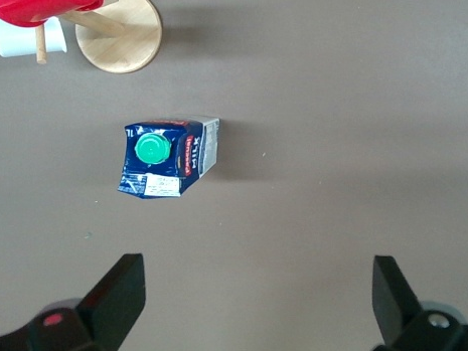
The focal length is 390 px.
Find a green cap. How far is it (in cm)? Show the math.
Location: (153, 147)
Opposite edges: (135, 148), (170, 148)
Size in pixels = 170 - 135 = 35 px
Physical size ~ 3.6 cm
Distance = focal length * physical size / size in pixels = 390 * 3.6 / 35 = 40.1 cm
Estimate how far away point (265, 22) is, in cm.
58.3
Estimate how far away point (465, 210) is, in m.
0.62
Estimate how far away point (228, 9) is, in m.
0.58
